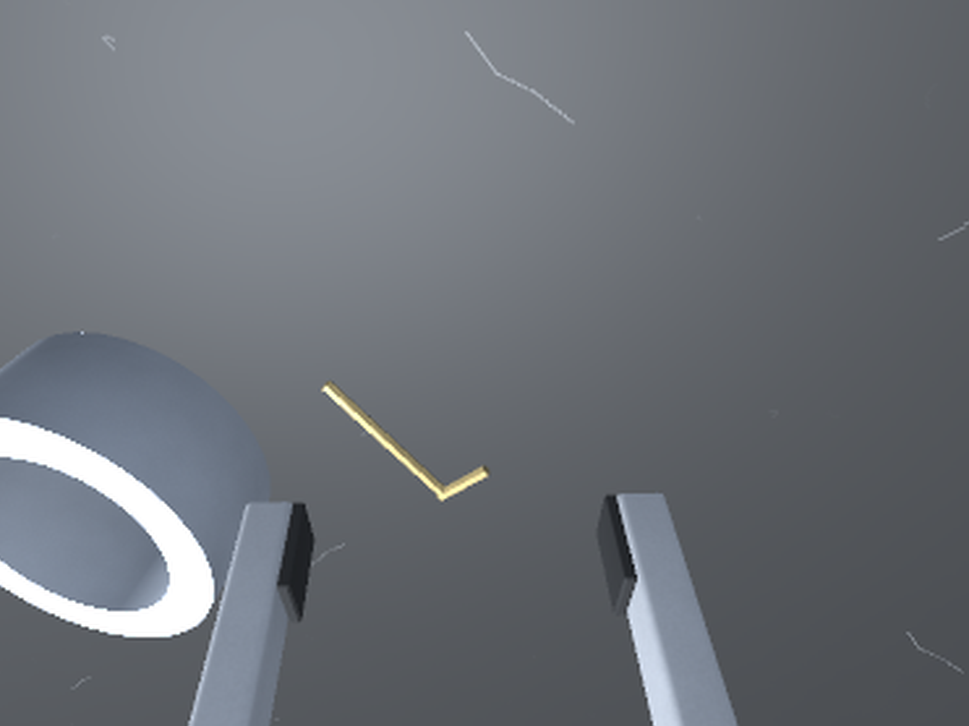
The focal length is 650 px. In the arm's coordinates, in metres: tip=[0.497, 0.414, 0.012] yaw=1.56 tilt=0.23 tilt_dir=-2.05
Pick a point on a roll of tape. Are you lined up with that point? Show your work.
Roll of tape: at (116, 445)
Going straight down, the gripper lands at: (501, 337)
Offset right in the picture ~ -0.109 m
Offset up in the picture ~ -0.021 m
Picture right, in the arm's axes = (cos(yaw), sin(yaw)) = (cos(1.56), sin(1.56)) = (0.011, 1.000)
Picture up, in the arm's axes = (-sin(yaw), cos(yaw)) = (-1.000, 0.011)
Move = offset right * picture right + offset up * picture up = -0.109 * (0.011, 1.000) + (-0.021) * (-1.000, 0.011) = (0.020, -0.109) m
Goal = tip + move = (0.497, 0.414) + (0.020, -0.109) = (0.517, 0.305) m
Length of the move = sqrt(0.020**2 + (-0.109)**2) = 0.111 m
Lined up (within 0.02 m)? 0.111 >= 0.02, so no
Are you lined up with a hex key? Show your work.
Hex key: at (398, 450)
Going straight down, the gripper lands at: (501, 337)
Offset right in the picture ~ -0.034 m
Offset up in the picture ~ -0.045 m
Picture right, in the arm's axes = (cos(yaw), sin(yaw)) = (cos(1.56), sin(1.56)) = (0.011, 1.000)
Picture up, in the arm's axes = (-sin(yaw), cos(yaw)) = (-1.000, 0.011)
Move = offset right * picture right + offset up * picture up = -0.034 * (0.011, 1.000) + (-0.045) * (-1.000, 0.011) = (0.045, -0.034) m
Goal = tip + move = (0.497, 0.414) + (0.045, -0.034) = (0.542, 0.380) m
Length of the move = sqrt(0.045**2 + (-0.034)**2) = 0.056 m
Lined up (within 0.02 m)? 0.056 >= 0.02, so no
